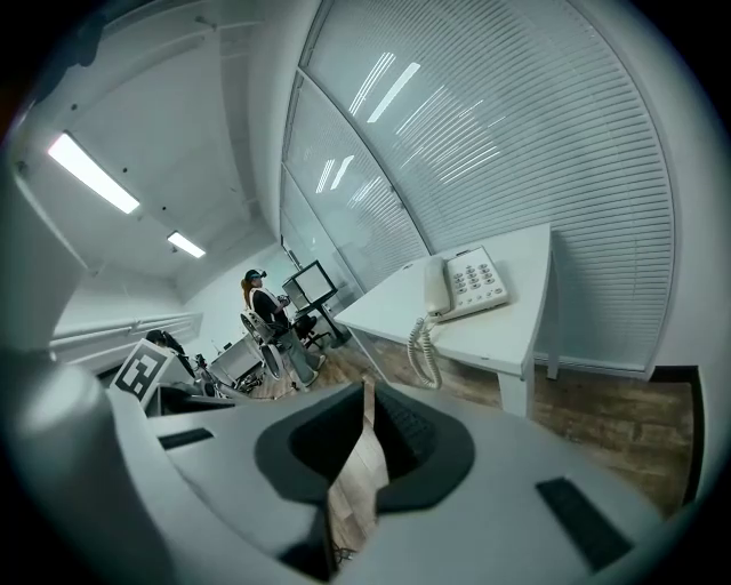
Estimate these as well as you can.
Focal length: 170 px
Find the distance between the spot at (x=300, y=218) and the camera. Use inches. About 85.4 in.
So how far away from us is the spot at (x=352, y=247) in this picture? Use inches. About 63.5 in.
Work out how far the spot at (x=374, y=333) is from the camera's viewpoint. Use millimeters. About 497 mm.
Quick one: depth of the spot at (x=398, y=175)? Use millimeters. About 809 mm.
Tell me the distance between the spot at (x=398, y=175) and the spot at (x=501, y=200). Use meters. About 0.533 m.
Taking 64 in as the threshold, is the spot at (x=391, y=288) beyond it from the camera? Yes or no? No.
